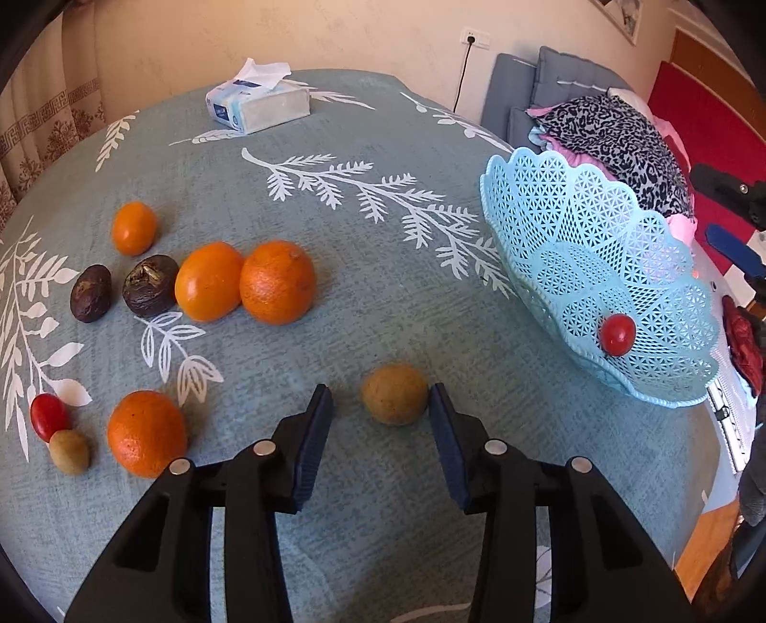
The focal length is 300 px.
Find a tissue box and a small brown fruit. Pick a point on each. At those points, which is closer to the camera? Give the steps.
Tissue box: at (258, 103), depth ≈ 23.9 cm
Small brown fruit: at (394, 393), depth ≈ 11.1 cm
Compare the depths: 11.1 < 23.9
Answer: small brown fruit
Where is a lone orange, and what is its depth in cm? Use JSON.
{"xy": [145, 433], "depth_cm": 7.8}
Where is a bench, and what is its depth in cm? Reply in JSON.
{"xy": [383, 268], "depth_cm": 17.1}
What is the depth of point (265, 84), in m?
0.243
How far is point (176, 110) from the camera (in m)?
0.289
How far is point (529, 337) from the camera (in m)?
0.157
